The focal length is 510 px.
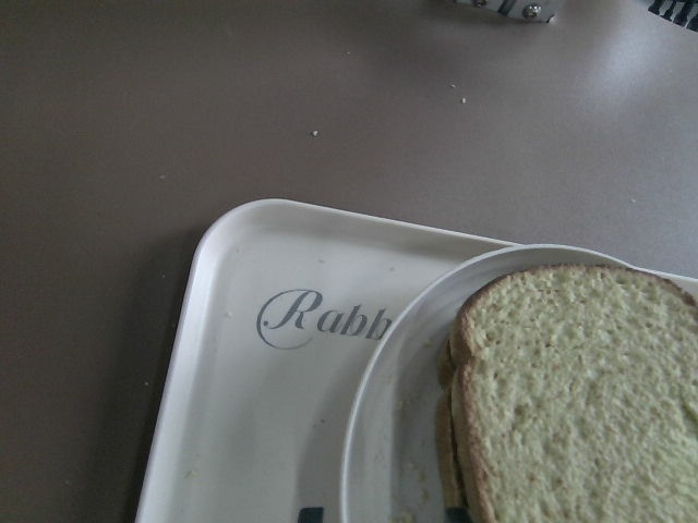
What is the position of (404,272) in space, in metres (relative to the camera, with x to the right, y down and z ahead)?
(0.025, 0.004, 0.236)

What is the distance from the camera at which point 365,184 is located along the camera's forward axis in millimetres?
248

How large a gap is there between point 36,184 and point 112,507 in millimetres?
133

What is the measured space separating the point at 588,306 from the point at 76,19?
0.873 ft

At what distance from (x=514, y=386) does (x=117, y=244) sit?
0.546 feet

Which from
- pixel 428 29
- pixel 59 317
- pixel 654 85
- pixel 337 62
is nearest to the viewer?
pixel 59 317

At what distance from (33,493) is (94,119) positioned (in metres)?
0.154

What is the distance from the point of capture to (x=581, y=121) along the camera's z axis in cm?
29.5

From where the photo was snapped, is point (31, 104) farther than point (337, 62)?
No

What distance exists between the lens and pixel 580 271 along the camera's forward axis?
0.213 m

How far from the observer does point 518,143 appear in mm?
279

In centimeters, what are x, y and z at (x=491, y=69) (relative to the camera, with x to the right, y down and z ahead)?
(8.2, -11.3, 29.2)

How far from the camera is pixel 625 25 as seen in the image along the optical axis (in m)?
0.333

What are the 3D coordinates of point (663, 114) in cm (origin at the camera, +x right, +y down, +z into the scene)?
(19.5, -9.3, 31.3)

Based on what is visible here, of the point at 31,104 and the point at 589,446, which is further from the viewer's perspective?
the point at 31,104

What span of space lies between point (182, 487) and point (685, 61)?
0.388 metres

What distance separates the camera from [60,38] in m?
0.236

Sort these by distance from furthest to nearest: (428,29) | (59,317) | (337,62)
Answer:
(428,29)
(337,62)
(59,317)

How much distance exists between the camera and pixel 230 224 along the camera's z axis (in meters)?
0.215

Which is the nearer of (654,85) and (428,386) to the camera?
(428,386)

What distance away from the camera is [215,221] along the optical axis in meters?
0.224

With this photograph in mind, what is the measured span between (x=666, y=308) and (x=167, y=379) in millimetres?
205

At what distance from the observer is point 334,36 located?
27.3 centimetres
